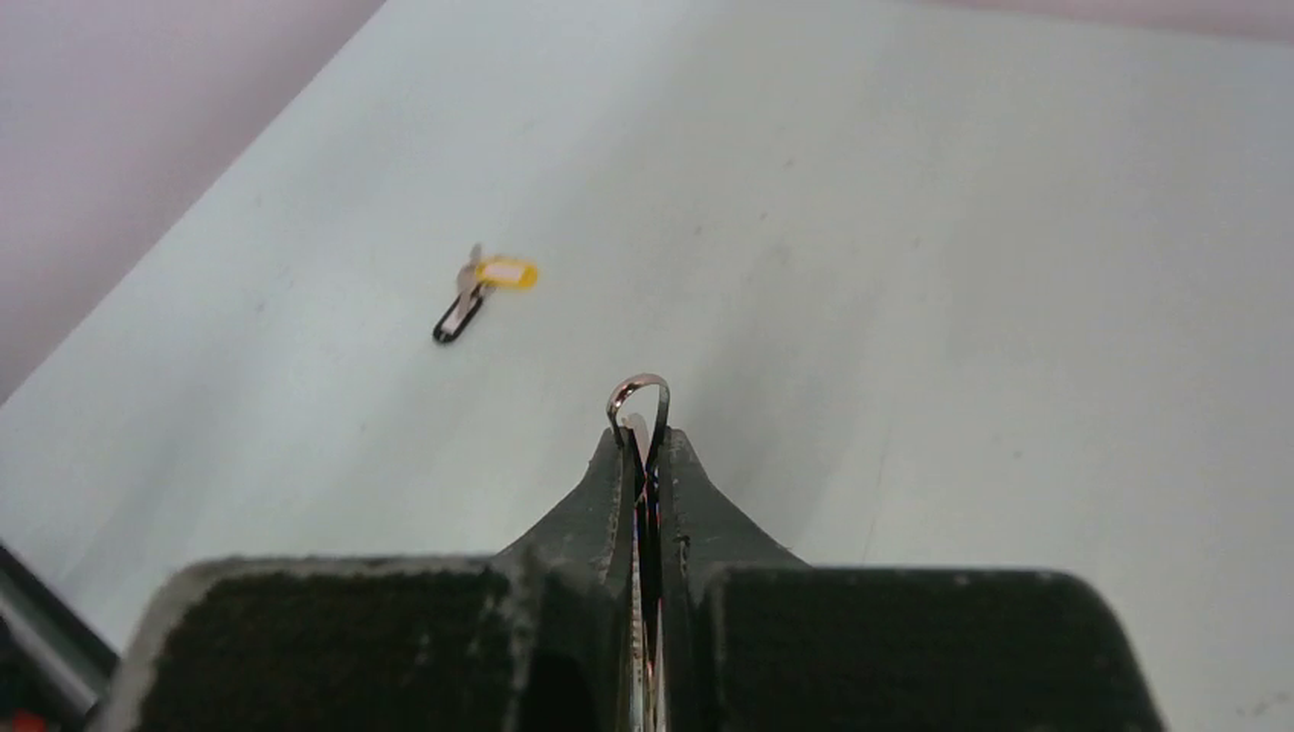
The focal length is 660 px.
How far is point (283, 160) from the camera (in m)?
0.624
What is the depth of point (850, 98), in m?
0.502
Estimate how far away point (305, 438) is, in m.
0.464
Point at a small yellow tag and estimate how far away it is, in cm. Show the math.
Location: (505, 273)
Endpoints: (476, 268), (537, 276)
Apparent size = √((537 - 476)² + (276 - 268)²) = 62 px
Actual size ≈ 4.8 cm
Distance from the camera = focal length · actual size / apparent size = 660 · 4.8 / 62 = 51.1 cm
